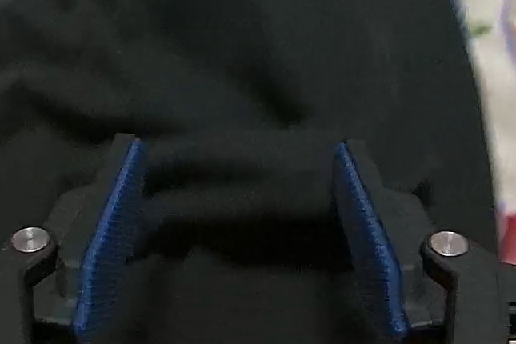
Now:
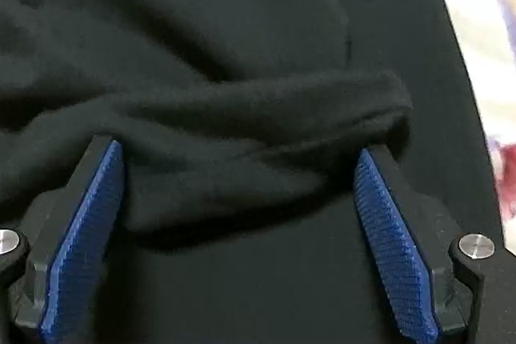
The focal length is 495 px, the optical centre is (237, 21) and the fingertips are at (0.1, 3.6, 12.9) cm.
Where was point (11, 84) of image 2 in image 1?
[105, 107]
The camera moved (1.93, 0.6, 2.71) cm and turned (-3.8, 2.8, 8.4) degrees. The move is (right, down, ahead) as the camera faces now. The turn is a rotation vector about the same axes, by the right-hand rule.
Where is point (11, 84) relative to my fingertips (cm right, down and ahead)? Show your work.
Match in image 1: (105, 107)
Lens distortion: too large to triangulate
Depth by eye ≈ 13.9 cm
Right of the camera ≈ -6.9 cm
Down from the camera ≈ 1.9 cm
From the fingertips = (right, down, depth) - fingertips = (-6.9, 1.9, 13.9) - (0.1, 3.6, 12.9) = (-7.0, -1.7, 1.0) cm
Between the fingers? no
